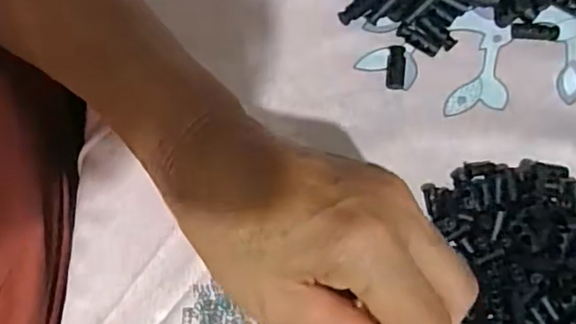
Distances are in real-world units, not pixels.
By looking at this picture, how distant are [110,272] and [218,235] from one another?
0.329 ft

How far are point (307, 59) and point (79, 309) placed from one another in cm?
18.5

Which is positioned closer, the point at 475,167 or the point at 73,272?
the point at 73,272

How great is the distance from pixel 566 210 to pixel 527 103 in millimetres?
64

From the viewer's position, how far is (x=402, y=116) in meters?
0.338

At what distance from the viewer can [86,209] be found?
0.987 ft

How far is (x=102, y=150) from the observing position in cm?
30.7

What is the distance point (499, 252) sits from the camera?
1.032 feet

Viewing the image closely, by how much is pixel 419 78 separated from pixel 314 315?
0.554ft

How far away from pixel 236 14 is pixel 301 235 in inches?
6.76

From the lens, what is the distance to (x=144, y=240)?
30.1cm

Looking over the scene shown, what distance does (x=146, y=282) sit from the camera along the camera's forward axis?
0.299m

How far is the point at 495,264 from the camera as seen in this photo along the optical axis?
314mm

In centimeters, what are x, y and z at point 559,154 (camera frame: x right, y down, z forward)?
(14.8, -0.4, 34.1)

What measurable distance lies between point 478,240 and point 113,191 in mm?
193

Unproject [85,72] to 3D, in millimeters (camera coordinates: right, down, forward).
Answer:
(-87, -38, 240)

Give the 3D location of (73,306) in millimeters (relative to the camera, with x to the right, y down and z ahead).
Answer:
(-111, 75, 291)

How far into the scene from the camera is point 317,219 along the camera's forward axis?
0.693 feet

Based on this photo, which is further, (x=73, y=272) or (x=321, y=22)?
(x=321, y=22)

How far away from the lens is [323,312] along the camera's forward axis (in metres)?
0.232
